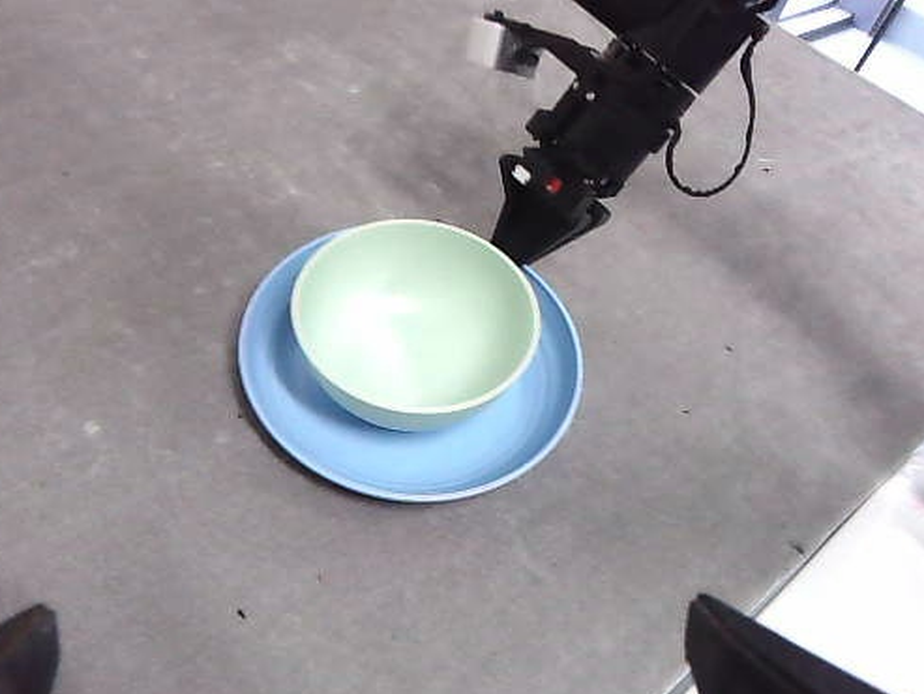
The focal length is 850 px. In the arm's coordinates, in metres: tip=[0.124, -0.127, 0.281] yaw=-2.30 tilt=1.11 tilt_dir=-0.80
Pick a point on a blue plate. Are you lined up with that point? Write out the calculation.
Blue plate: pixel (535, 428)
Spot straight below the gripper: below the image
Offset right in the image ≈ 0.129 m
Offset up in the image ≈ 0.273 m
Image right, in the arm's axes = (cos(yaw), sin(yaw)) = (cos(-2.30), sin(-2.30)) = (-0.666, -0.746)
Image up, in the arm's axes = (-sin(yaw), cos(yaw)) = (0.746, -0.666)
Move = offset right × image right + offset up × image up = 0.129 × (-0.666, -0.746) + 0.273 × (0.746, -0.666) = (0.118, -0.278) m
New position = tip + move = (0.124, -0.127) + (0.118, -0.278) = (0.242, -0.405) m
Distance to move = √(0.118² + (-0.278)²) = 0.302 m
Lined up (within 0.02 m)? 0.302 ≥ 0.02, so no
